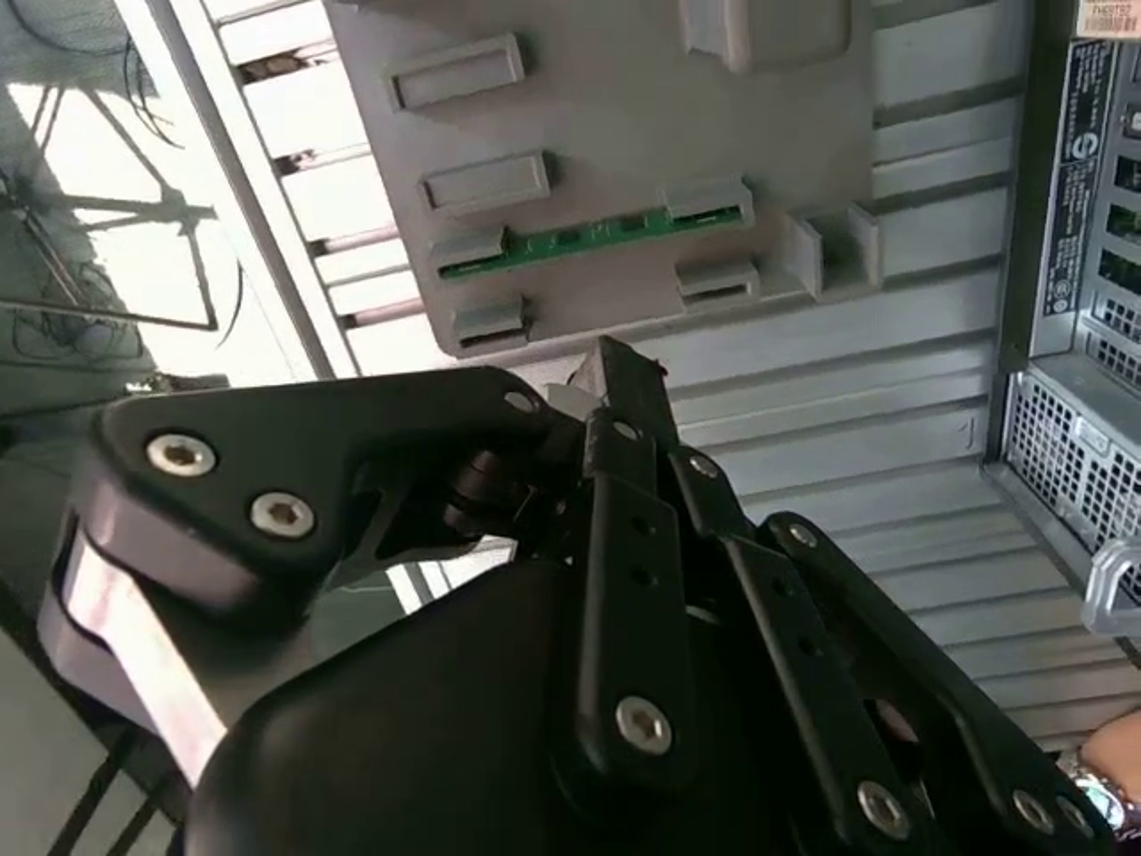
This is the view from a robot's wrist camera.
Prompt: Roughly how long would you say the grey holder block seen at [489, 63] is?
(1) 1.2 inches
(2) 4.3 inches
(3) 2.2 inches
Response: 3

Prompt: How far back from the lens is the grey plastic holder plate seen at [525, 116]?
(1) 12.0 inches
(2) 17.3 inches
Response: 1

